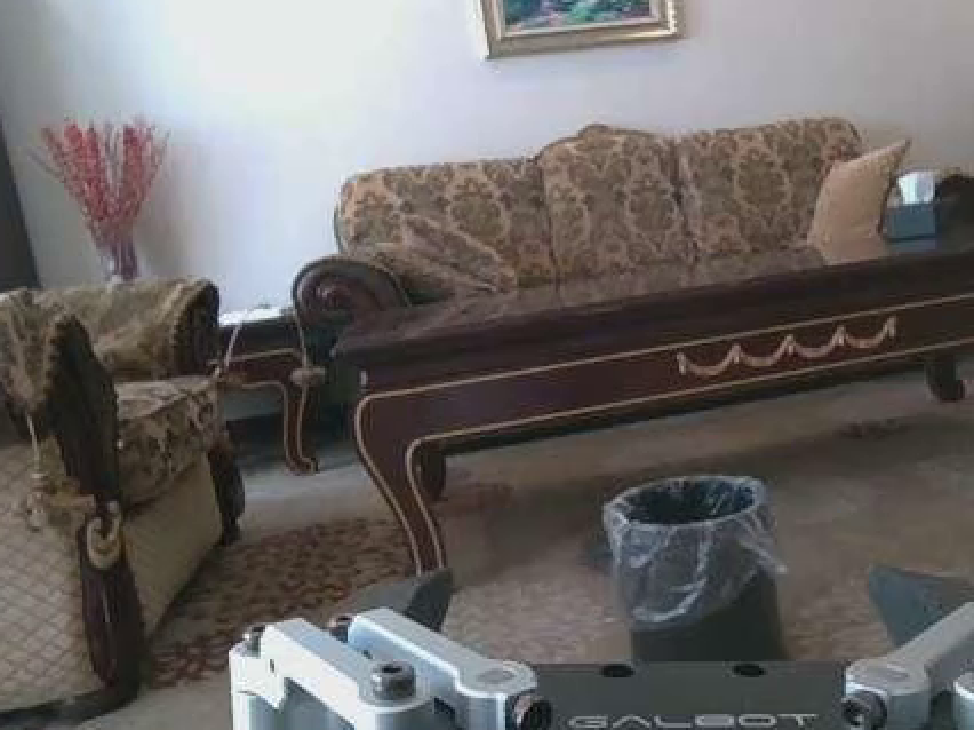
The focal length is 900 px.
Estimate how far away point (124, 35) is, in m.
3.285
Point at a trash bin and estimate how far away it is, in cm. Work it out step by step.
Location: (691, 538)
Endpoints: (613, 568), (783, 568)
Apparent size = 783 - 613 = 170 px
Real size ≈ 21.9 cm
Distance from the camera = focal length * real size / apparent size = 900 * 21.9 / 170 = 115.9 cm
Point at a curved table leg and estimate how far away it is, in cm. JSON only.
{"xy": [945, 390], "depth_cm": 263.6}
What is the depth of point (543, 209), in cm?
339.3
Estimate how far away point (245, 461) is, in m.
3.127
